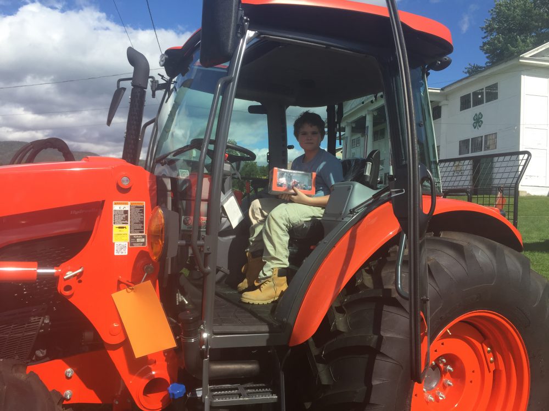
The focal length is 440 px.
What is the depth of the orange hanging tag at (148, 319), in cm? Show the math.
Opposite edges: (131, 286), (156, 352)
Real span ≈ 29.7 cm
Apparent span = √((156 − 131)² + (352 − 286)²) = 71 px
Distance = focal length × real span / apparent span = 440 × 29.7 / 71 = 184.1 cm
